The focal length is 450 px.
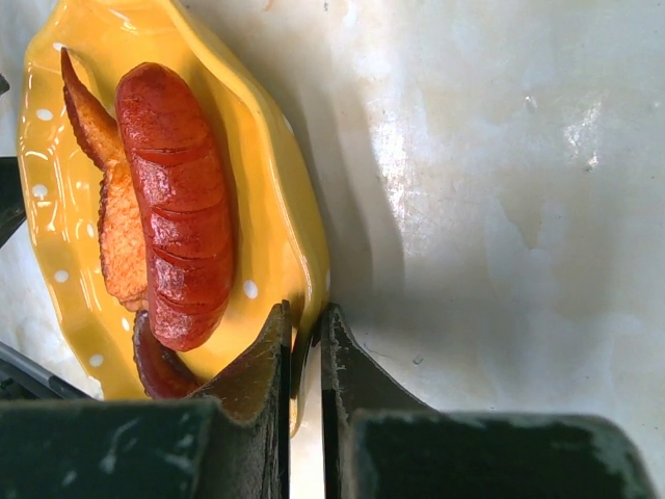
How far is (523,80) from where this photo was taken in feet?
0.329

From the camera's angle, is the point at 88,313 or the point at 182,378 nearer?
the point at 182,378

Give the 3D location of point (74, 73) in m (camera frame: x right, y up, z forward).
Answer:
(-0.101, 0.069, 0.172)

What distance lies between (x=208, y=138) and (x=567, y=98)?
0.327 ft

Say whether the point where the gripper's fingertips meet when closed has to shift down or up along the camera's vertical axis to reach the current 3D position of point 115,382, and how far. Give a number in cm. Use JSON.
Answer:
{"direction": "down", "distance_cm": 4.6}

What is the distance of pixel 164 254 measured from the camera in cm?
14.0

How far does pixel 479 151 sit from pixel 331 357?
6.0 centimetres

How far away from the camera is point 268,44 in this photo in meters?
0.141

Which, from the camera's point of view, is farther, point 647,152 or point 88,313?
point 88,313

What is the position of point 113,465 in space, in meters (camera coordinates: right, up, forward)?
(-0.016, -0.015, 0.031)

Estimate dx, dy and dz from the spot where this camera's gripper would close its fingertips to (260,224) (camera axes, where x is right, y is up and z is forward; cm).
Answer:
(-1.7, 3.0, 0.2)

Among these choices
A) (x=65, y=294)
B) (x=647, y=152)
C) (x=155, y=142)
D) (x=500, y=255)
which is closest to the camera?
(x=647, y=152)

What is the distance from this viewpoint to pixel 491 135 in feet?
0.351

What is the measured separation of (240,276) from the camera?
0.162 metres

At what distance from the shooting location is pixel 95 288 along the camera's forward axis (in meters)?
0.232

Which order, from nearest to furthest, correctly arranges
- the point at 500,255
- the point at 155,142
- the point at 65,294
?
the point at 500,255 → the point at 155,142 → the point at 65,294

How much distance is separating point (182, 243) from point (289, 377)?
7.0 cm

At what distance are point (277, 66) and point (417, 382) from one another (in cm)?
10.7

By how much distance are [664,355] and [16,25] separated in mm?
320

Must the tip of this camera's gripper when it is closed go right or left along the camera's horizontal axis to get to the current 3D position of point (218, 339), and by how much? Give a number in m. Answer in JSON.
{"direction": "left", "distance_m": 0.038}

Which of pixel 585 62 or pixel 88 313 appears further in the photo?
pixel 88 313

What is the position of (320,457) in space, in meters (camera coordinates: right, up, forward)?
(-0.005, -0.080, 0.170)

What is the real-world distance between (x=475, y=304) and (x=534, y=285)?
0.053 feet

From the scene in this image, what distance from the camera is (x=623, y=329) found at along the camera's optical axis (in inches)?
3.92

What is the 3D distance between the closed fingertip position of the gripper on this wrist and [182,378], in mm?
75

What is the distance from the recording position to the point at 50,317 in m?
0.317

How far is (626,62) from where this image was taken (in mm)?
89
